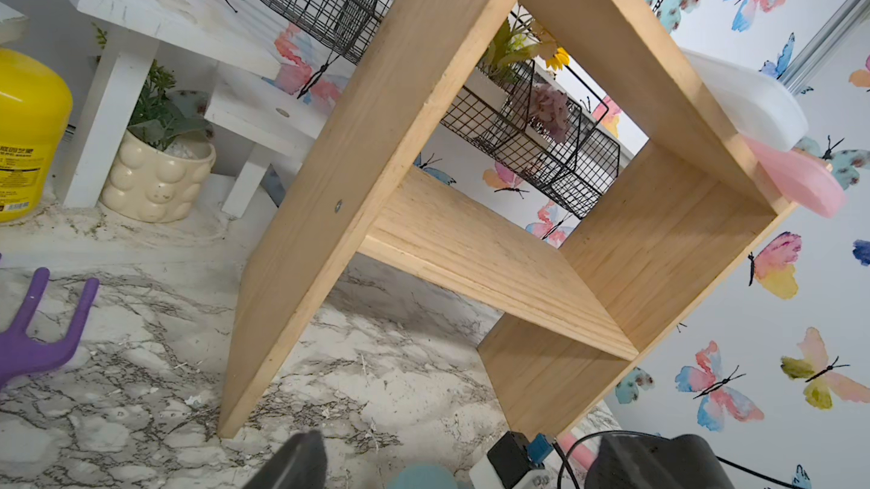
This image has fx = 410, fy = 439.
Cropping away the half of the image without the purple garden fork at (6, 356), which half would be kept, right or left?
left
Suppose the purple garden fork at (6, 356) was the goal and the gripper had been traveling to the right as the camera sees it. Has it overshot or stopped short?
overshot
